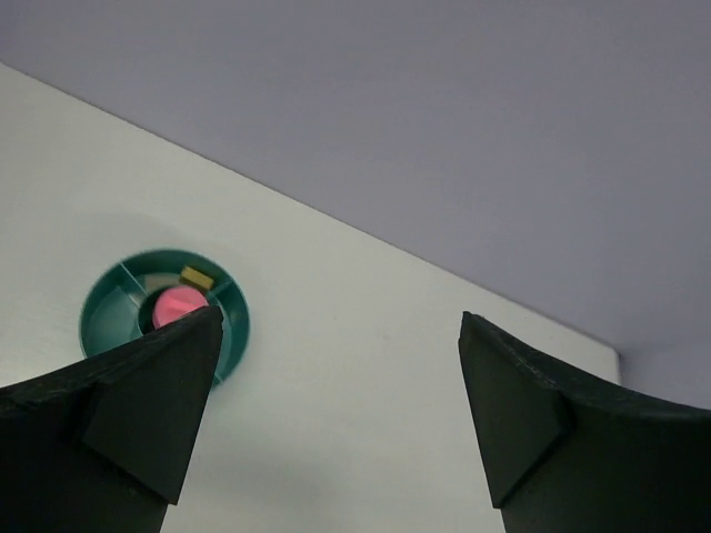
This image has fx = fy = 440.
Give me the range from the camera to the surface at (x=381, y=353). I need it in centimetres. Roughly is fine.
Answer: 61
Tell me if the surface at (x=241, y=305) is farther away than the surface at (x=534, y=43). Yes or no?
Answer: yes
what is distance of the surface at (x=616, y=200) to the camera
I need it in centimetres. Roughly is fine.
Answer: 50
